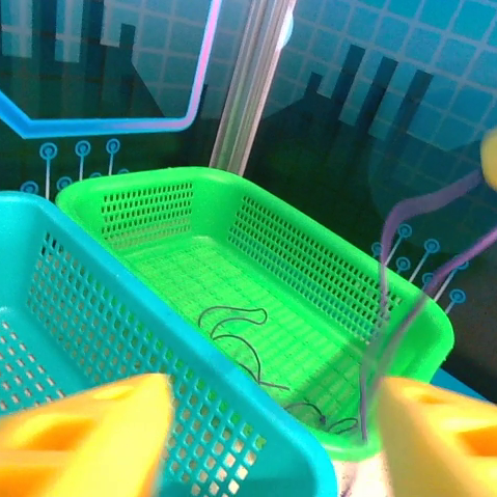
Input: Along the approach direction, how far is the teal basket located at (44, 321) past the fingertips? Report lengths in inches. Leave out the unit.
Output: 8.3
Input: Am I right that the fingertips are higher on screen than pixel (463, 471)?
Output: yes
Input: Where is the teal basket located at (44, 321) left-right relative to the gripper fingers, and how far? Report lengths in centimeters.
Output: left: 20.0
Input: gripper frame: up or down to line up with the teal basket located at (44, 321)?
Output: down
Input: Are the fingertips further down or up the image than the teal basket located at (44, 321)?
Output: down
